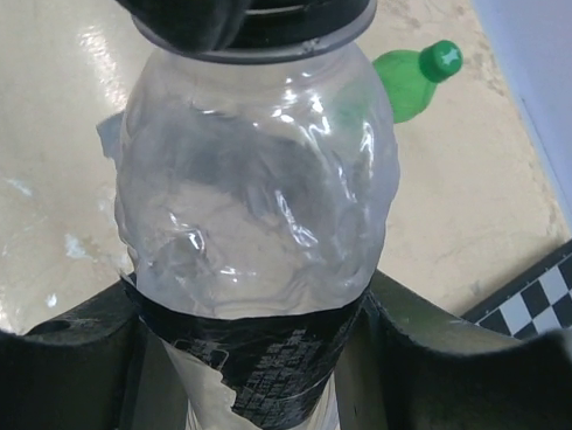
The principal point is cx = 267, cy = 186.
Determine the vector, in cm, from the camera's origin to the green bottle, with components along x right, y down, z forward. (12.3, -9.5, 38.8)
